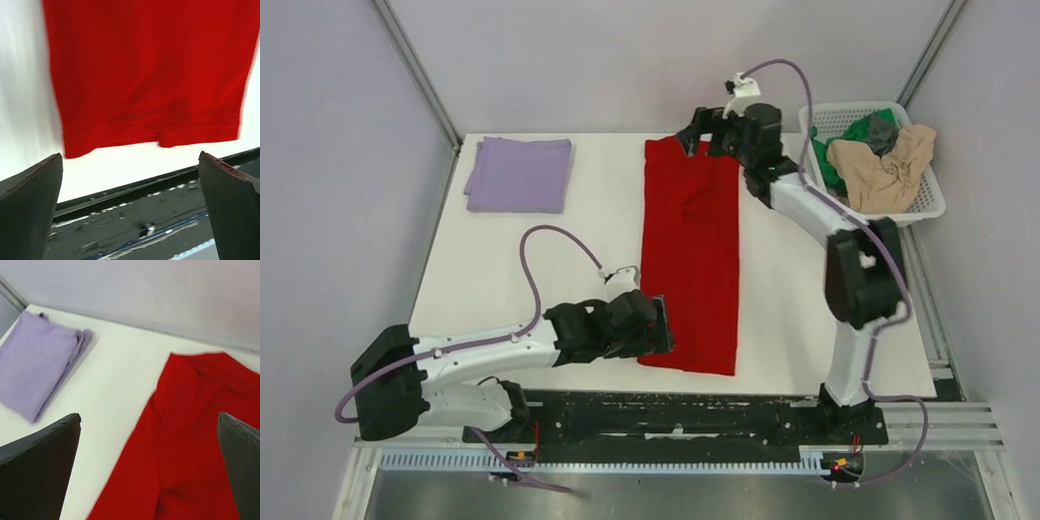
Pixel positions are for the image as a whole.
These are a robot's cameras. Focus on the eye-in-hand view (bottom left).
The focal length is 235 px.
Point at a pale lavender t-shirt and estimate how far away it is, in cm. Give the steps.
Location: (30, 363)
Edges: (2, 404), (56, 324)
Span in the image = sqrt((56 - 2)**2 + (404 - 324)**2) = 97 px
Actual span ~ 20.9 cm
Depth = focal length * actual span / span in the image = 235 * 20.9 / 97 = 50.6 cm
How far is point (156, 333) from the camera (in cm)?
46.5
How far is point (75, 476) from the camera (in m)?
0.381
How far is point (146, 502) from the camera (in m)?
0.323
